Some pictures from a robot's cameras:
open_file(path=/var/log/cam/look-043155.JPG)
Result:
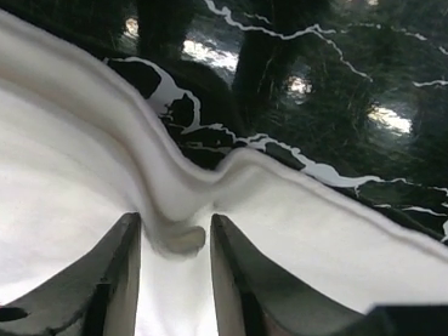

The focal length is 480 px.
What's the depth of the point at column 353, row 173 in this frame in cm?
13.6 centimetres
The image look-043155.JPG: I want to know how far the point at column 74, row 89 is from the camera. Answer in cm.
10.7 centimetres
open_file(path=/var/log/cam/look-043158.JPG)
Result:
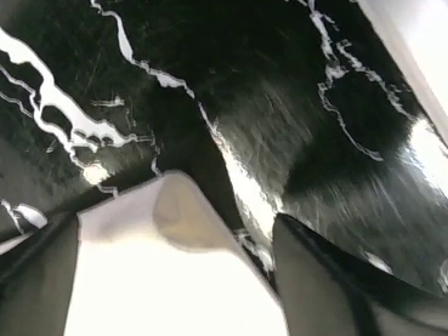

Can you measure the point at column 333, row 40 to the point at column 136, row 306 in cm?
13.8 centimetres
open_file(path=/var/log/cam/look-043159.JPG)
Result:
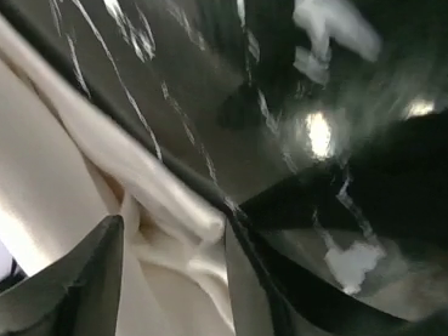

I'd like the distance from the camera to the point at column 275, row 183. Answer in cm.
11.6 centimetres
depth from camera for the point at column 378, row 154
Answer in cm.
8.4 centimetres
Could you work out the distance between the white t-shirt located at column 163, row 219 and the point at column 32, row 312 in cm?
9.5 centimetres
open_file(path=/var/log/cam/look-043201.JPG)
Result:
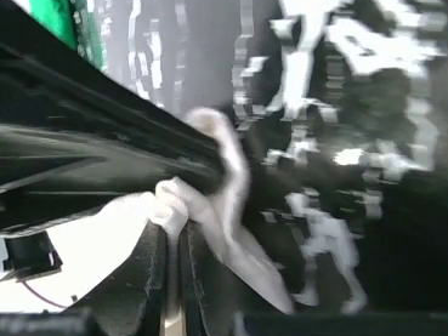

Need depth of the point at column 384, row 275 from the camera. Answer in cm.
9.5 centimetres
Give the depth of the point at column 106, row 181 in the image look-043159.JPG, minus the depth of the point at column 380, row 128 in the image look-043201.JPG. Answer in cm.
9.1 centimetres
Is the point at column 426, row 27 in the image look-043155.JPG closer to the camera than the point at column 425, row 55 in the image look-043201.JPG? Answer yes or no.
no
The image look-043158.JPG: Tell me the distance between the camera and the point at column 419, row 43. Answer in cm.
12.9 centimetres
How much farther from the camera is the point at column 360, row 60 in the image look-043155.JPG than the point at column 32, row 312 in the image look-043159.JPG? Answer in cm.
2.8 centimetres
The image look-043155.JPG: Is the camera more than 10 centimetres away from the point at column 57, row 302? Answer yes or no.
no
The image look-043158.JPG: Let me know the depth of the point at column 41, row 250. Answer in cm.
10.8 centimetres
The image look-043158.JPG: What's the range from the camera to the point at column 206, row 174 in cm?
16.2 centimetres
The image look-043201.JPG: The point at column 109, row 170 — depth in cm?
13.7 centimetres
